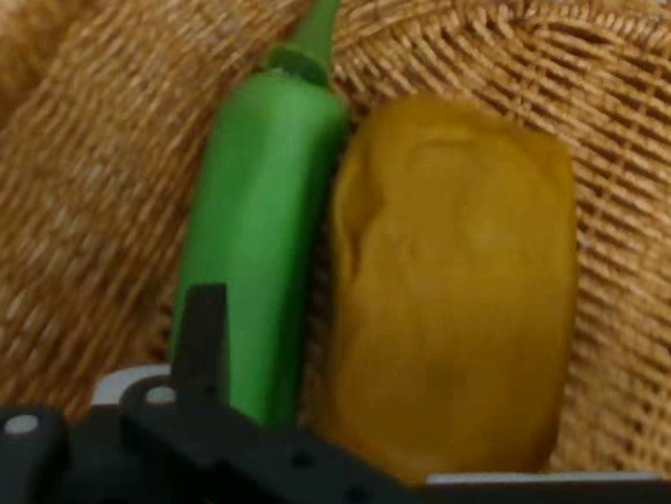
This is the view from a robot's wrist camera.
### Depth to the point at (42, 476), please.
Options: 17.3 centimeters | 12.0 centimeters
12.0 centimeters

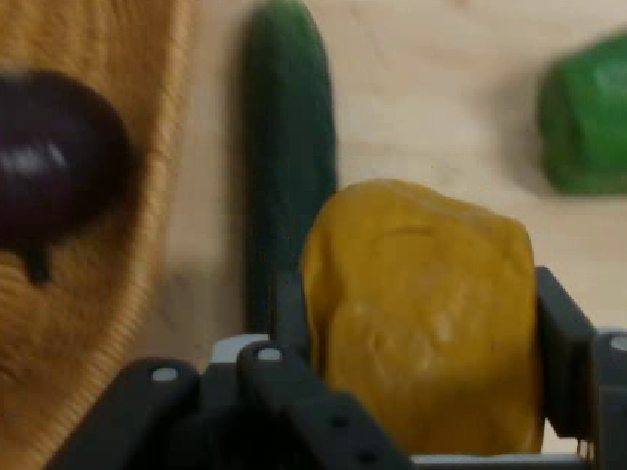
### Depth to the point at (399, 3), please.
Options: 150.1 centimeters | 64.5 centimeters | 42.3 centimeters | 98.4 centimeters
42.3 centimeters

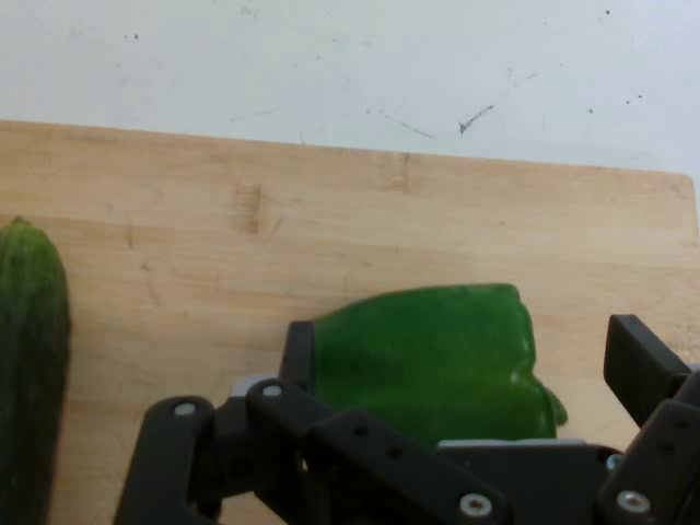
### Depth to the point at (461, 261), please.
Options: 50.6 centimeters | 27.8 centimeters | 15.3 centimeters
27.8 centimeters

